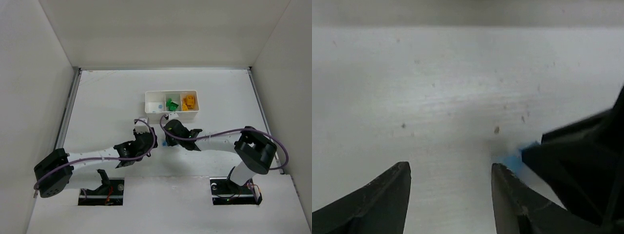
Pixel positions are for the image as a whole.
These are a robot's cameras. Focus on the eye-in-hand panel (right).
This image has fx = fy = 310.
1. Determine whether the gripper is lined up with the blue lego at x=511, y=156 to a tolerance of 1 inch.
No.
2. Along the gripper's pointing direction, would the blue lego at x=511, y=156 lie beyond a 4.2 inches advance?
No.
